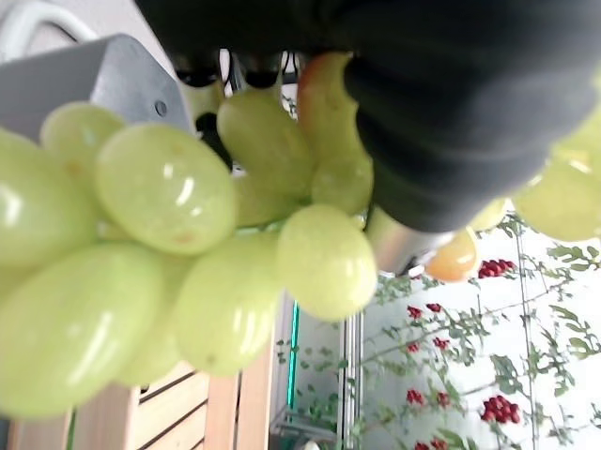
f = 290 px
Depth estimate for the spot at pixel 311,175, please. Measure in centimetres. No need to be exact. The depth is 10 centimetres.
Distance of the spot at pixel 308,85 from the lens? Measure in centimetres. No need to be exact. Close to 10 centimetres.
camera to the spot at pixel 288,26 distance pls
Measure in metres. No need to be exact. 0.07 metres, roughly.
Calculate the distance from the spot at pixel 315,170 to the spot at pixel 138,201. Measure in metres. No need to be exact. approx 0.06 metres
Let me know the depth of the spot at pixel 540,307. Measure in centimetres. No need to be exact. Its depth is about 77 centimetres.
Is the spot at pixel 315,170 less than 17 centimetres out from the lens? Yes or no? yes
